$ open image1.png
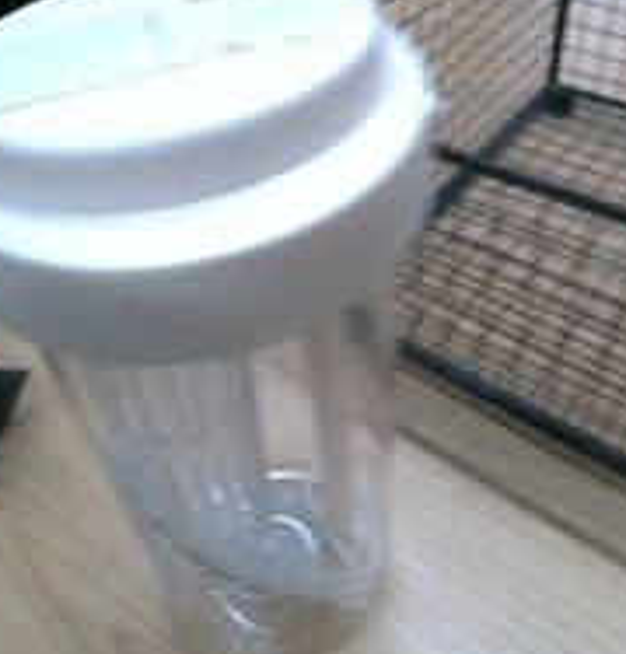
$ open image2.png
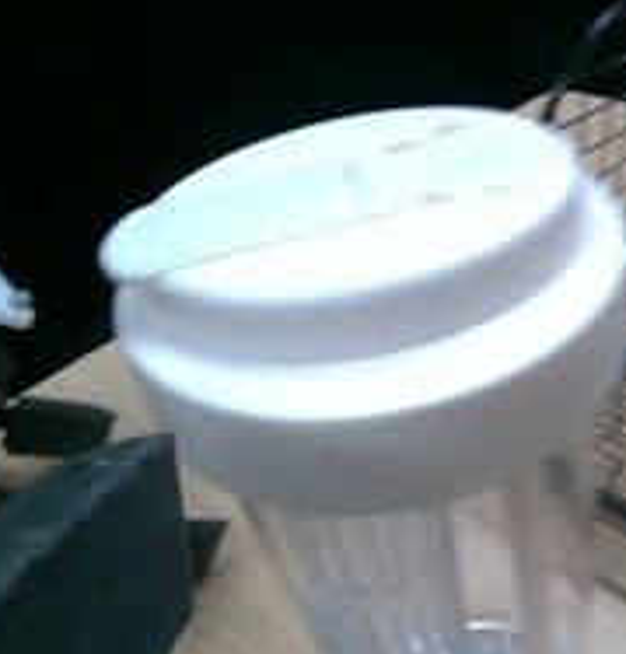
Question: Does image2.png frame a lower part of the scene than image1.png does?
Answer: no

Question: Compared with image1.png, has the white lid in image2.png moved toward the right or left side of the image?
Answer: right

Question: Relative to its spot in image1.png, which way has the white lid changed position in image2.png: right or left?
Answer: right

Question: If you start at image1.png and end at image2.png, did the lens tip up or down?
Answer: up

